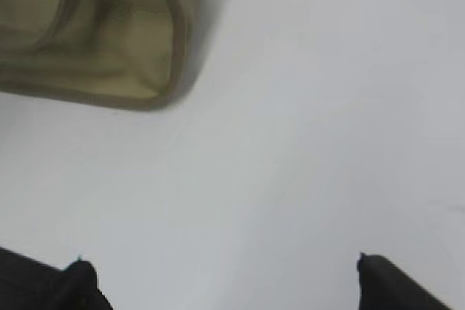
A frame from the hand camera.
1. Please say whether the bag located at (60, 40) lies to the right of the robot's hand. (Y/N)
N
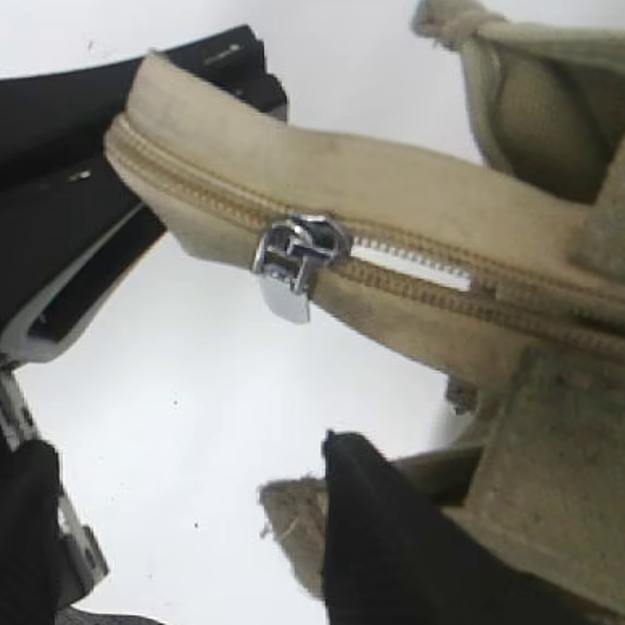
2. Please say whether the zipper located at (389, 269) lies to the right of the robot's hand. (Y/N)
Y
